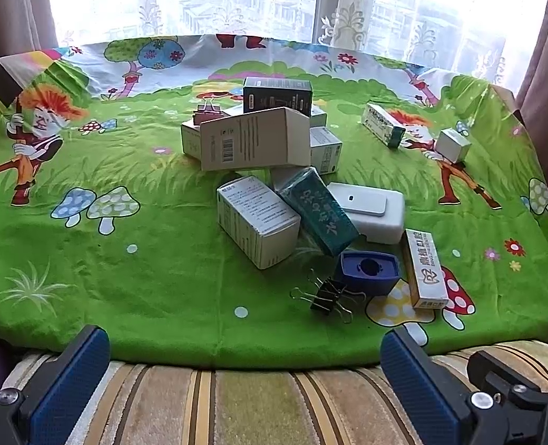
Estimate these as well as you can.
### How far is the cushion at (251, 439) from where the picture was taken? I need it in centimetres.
approx. 13.2 centimetres

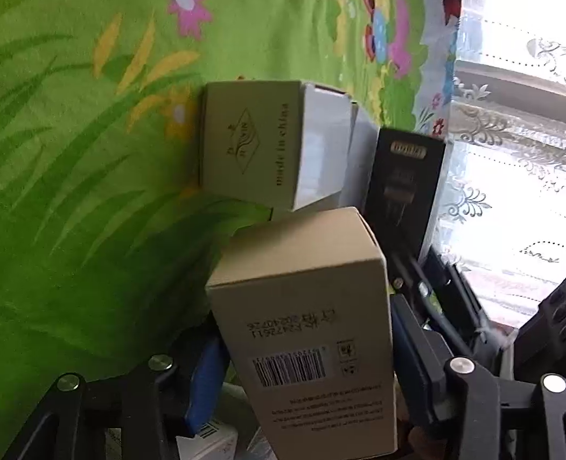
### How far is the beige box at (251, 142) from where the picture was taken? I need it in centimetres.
approx. 10.3 centimetres

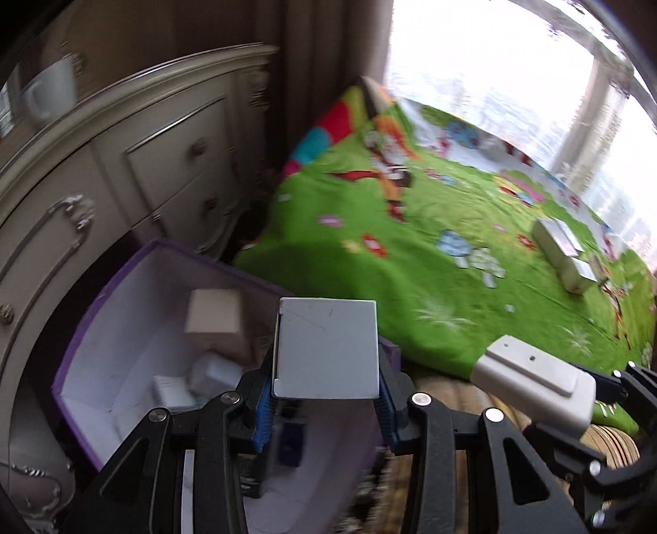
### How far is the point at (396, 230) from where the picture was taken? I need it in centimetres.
approx. 28.5 centimetres

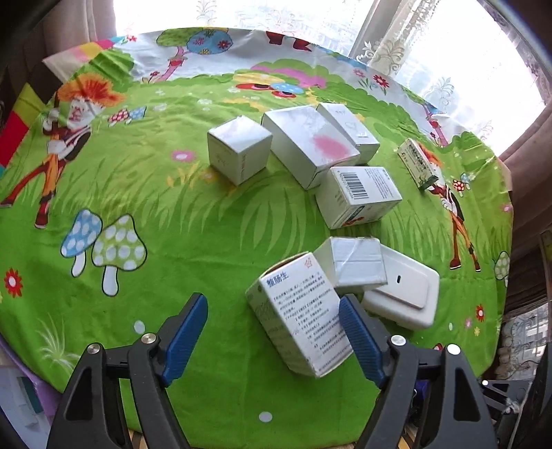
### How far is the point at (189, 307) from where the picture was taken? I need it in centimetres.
approx. 9.6 centimetres

